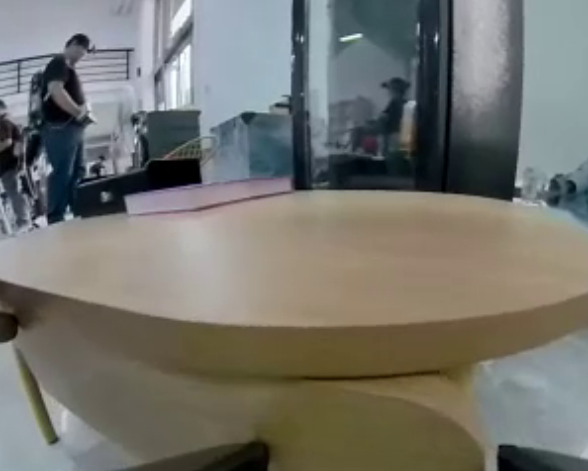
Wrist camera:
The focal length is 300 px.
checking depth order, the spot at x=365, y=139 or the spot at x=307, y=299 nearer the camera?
spot at x=307, y=299
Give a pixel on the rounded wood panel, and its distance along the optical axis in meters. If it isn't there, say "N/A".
x=379, y=460, 0.068 metres
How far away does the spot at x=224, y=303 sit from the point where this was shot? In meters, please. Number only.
0.092
